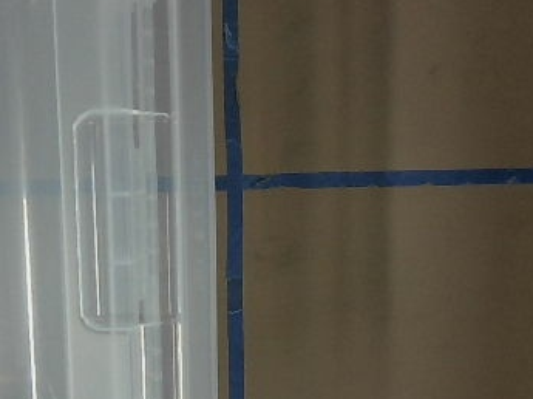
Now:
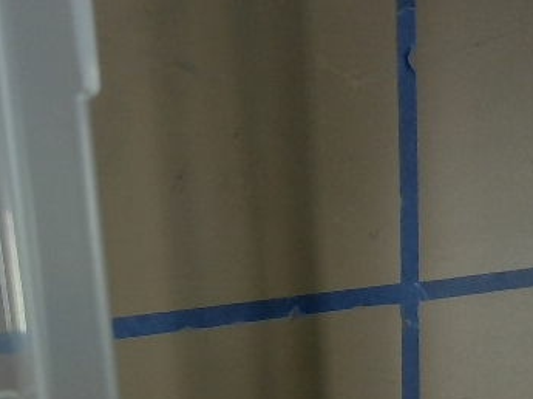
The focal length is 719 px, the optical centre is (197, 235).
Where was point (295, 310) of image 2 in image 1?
[513, 179]
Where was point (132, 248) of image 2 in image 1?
[393, 121]
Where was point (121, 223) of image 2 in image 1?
[387, 103]
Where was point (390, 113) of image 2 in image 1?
out of view
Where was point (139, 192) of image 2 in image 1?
[402, 81]
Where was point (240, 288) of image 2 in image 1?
[471, 158]
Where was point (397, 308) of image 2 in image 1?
out of view
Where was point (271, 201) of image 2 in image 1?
[500, 94]
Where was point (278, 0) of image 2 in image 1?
out of view
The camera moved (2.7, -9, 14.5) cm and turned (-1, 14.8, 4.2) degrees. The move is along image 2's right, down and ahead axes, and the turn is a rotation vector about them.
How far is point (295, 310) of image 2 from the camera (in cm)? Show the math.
Match in image 1: (513, 179)
Lens distortion: small
Corrected for the turn = (513, 179) rotated by (1, -14.8, -4.2) degrees = (305, 156)
Parallax in y = 156 − 310 = -154 px
Pixels from centre = 156 − 235 = -79 px
Depth = (focal length × move down − pixels from centre × move ahead) ÷ parallax = (719 × (-9) − (-79) × 14.5) ÷ (-154) = (-6471 − (-1145.5)) ÷ (-154) = -5325.5 ÷ (-154) = 34.6 cm
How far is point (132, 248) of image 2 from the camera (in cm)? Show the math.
Match in image 1: (393, 121)
Lens distortion: small
Corrected for the turn = (393, 121) rotated by (1, -14.8, -4.2) degrees = (194, 105)
Parallax in y = 105 − 248 = -143 px
Pixels from centre = 105 − 235 = -130 px
Depth = (focal length × move down − pixels from centre × move ahead) ÷ parallax = (719 × (-9) − (-130) × 14.5) ÷ (-143) = (-6471 − (-1885)) ÷ (-143) = -4586 ÷ (-143) = 32.1 cm
